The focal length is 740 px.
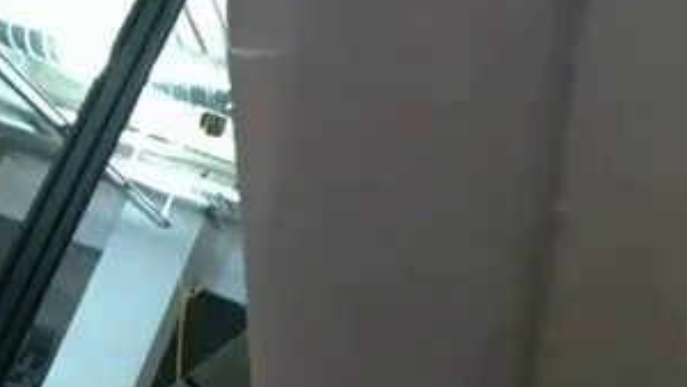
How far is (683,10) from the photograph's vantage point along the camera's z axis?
4.9 centimetres

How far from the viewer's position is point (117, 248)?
481.5 centimetres

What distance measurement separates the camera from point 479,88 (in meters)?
0.05

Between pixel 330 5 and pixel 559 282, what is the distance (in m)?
0.03

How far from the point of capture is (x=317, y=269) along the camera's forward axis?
0.193 feet

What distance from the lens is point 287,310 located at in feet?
0.20

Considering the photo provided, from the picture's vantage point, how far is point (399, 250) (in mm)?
57

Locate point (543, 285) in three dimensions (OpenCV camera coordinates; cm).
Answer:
(1.5, 0.7, 5.5)

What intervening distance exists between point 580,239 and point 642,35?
0.049 ft

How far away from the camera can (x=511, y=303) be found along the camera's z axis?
56 mm

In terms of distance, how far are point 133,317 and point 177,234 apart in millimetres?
588

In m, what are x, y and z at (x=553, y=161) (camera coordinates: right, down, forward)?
(0.015, -0.002, 0.053)

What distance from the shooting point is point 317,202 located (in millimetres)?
58

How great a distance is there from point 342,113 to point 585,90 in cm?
1.8

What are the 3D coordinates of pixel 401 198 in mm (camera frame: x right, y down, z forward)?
(4, 0, 56)

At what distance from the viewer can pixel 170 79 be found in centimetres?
380.2
